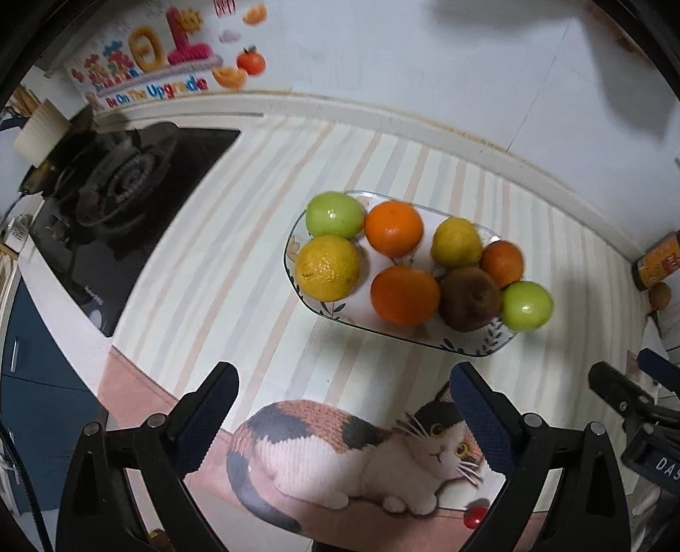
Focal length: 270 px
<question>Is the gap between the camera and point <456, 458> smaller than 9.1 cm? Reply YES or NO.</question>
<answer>NO.</answer>
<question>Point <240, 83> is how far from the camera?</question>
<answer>Around 37.9 cm.</answer>
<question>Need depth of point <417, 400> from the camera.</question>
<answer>Around 24.3 cm.</answer>
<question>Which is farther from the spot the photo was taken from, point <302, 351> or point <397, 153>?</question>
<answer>Point <397, 153>.</answer>
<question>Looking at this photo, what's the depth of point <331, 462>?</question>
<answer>Around 21.8 cm.</answer>
